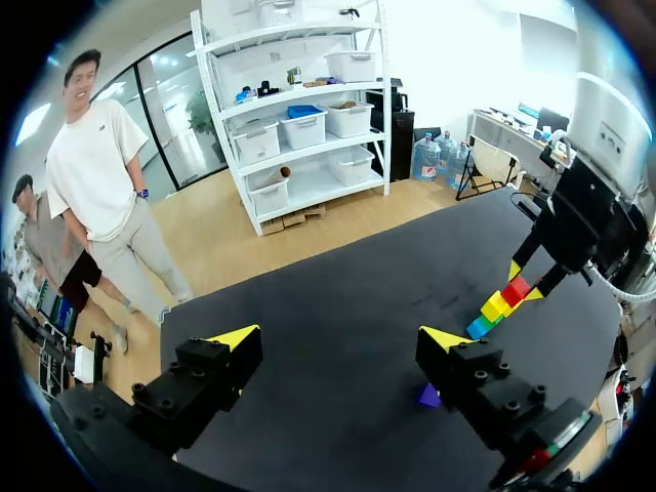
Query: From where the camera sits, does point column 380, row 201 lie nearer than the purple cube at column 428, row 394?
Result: no
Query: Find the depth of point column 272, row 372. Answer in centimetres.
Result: 29.4
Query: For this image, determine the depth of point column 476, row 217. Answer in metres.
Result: 0.494
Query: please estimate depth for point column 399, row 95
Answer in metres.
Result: 1.454
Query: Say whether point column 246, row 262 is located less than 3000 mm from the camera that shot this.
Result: yes
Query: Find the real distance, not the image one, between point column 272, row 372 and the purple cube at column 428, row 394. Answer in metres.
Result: 0.239
